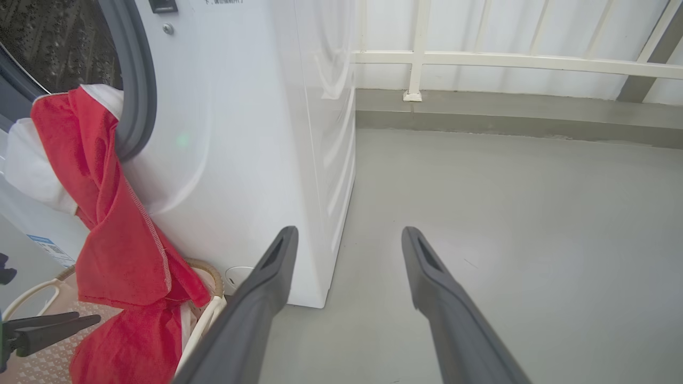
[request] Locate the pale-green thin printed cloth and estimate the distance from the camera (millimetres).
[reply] not in view
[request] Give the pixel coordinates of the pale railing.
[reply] [479, 58]
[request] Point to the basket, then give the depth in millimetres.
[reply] [209, 271], 367 mm
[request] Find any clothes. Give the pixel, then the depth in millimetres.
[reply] [122, 240], 310 mm
